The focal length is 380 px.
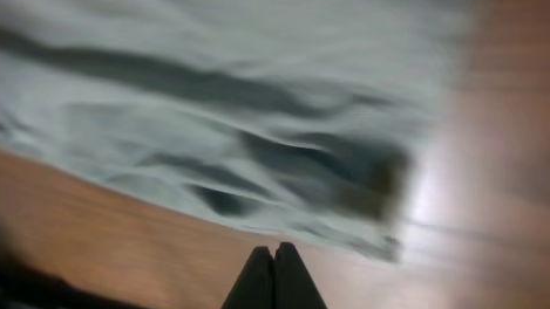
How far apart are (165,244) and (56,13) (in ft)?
0.586

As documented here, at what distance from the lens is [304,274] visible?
0.252ft

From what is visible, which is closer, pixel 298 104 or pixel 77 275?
pixel 298 104

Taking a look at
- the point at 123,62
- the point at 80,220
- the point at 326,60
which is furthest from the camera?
the point at 80,220

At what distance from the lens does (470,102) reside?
6.51 inches

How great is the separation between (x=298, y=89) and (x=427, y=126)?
6.5 cm

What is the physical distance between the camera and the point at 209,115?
0.730ft

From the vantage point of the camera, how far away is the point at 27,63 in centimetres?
25.8

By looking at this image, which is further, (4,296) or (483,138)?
(4,296)

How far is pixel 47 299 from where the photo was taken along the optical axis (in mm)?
401

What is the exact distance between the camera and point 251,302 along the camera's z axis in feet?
0.219

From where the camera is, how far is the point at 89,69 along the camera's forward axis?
0.785ft

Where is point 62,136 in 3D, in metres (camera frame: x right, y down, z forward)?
(-0.158, -0.014, 0.281)

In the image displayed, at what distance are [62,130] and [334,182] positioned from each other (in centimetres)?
20.4

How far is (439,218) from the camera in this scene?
0.652 feet

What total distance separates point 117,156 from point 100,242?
10.8 cm

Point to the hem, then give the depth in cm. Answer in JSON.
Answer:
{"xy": [255, 124], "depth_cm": 21.4}

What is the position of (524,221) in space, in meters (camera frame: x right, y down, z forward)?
(0.119, 0.032, 0.182)
